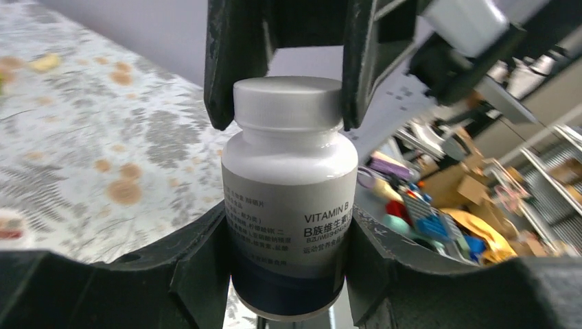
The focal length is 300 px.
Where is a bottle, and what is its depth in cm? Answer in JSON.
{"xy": [289, 159], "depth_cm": 9.3}
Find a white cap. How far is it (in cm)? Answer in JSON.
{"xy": [281, 103], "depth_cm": 8.9}
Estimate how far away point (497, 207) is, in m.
3.114
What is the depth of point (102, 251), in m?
0.370
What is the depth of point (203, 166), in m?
0.561
